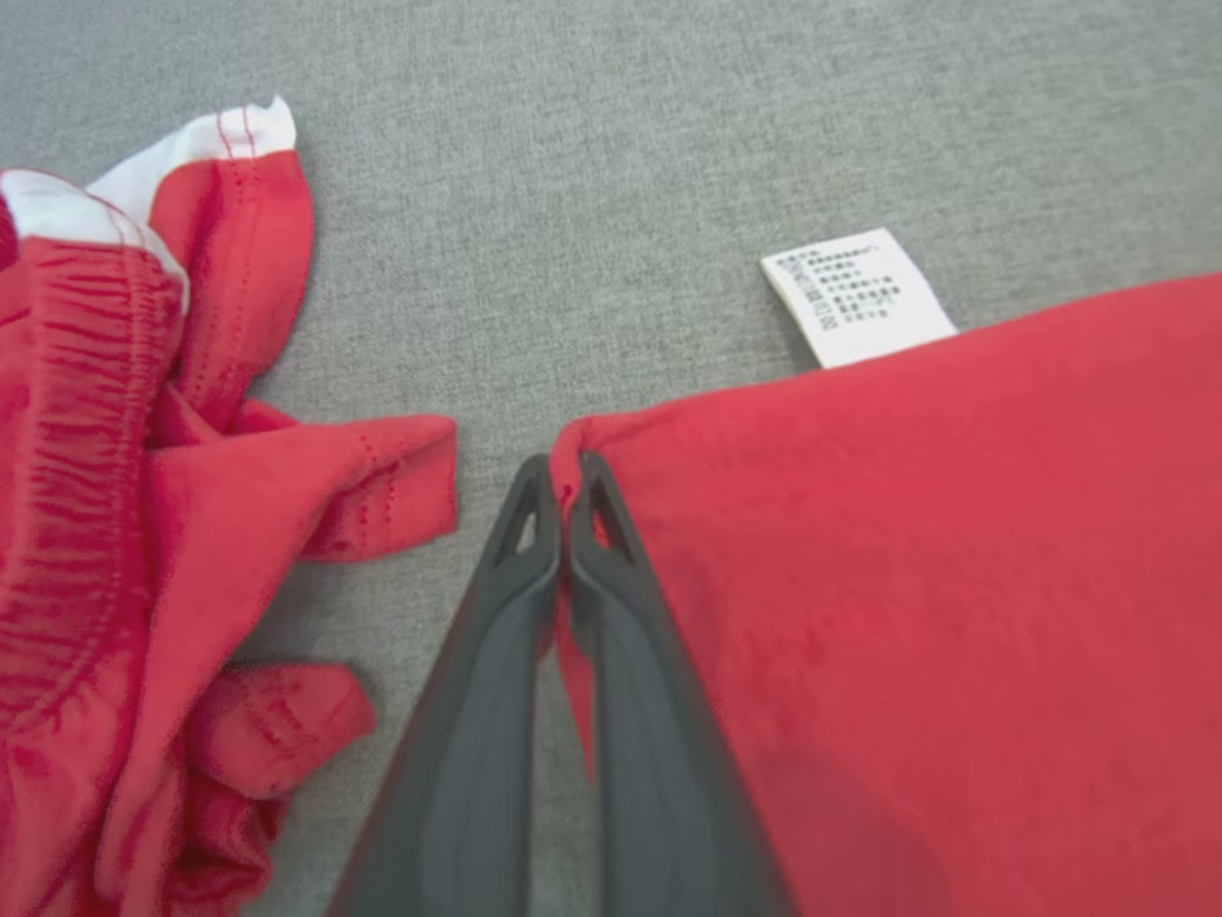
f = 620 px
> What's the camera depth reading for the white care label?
About 11.8 centimeters.
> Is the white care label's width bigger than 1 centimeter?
Yes.
